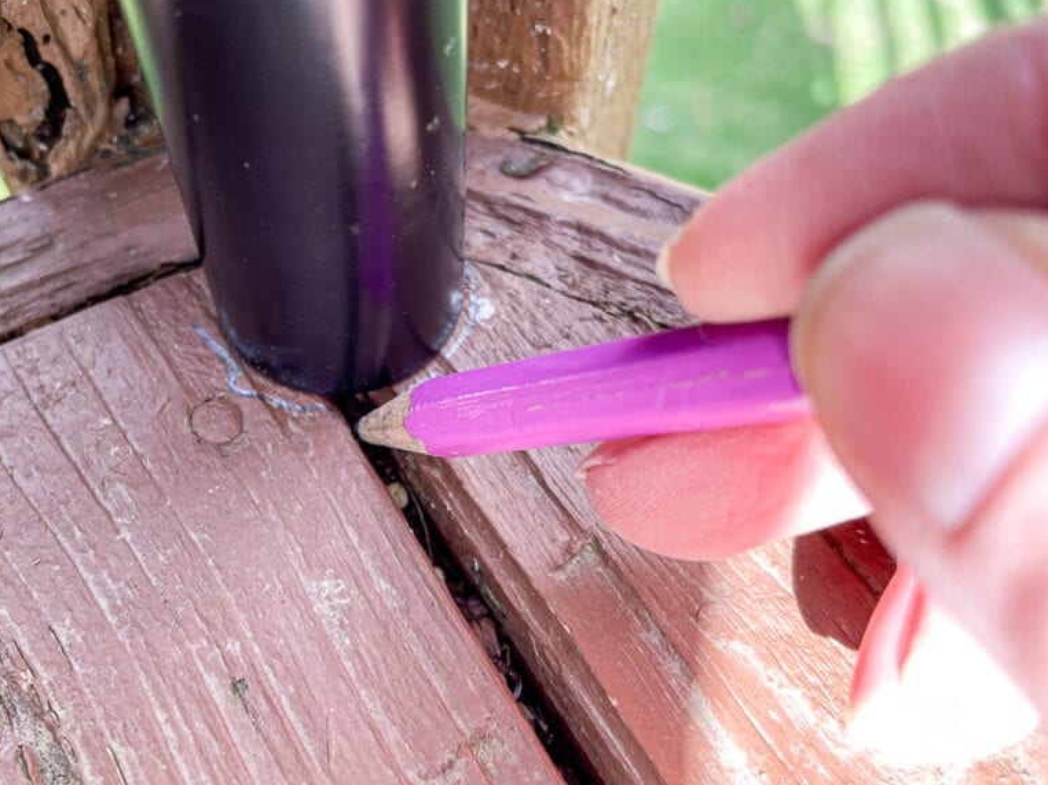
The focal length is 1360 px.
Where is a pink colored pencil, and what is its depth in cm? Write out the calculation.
Pixel: (600, 395)
Edge pixels: (358, 429), (790, 366)
Span in pixels = sqrt((790 - 358)^2 + (429 - 366)^2) = 437 px
Real span: about 4.2 cm
Distance from the camera = focal length * real span / span in pixels = 1360 * 4.2 / 437 = 13.1 cm
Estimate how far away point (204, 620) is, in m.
0.141
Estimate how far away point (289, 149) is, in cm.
12.8
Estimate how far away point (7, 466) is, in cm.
15.1
